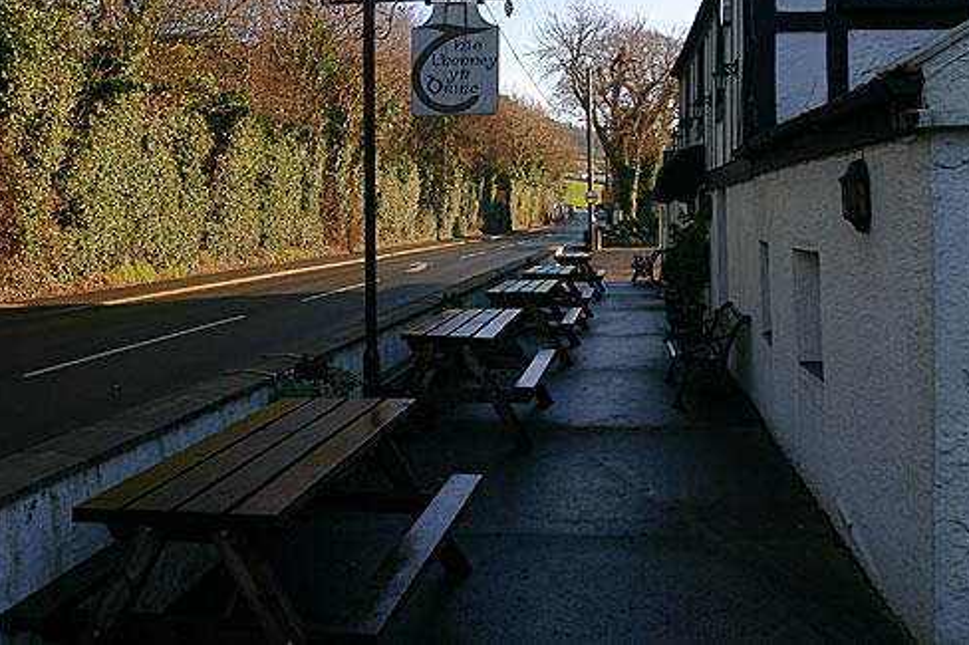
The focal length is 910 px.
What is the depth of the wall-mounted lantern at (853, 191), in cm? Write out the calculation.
Opposite edges: (855, 159), (862, 233)
Actual span: about 34.5 cm
Span in the image = sqrt((862 - 855)^2 + (233 - 159)^2) = 74 px
Distance = focal length * actual span / span in the image = 910 * 34.5 / 74 = 424.3 cm
